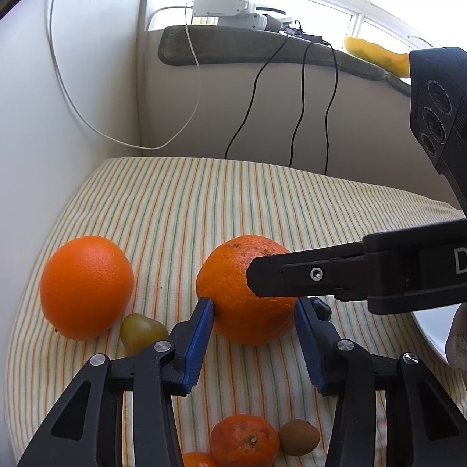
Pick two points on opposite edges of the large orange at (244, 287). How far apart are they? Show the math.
Physical span ≈ 6.7 cm
Opposite edges: (237, 237), (254, 345)
Span in pixels = √((254 − 237)² + (345 − 237)²) = 109 px
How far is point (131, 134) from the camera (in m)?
0.349
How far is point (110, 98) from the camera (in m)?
0.240
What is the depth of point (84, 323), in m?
0.104
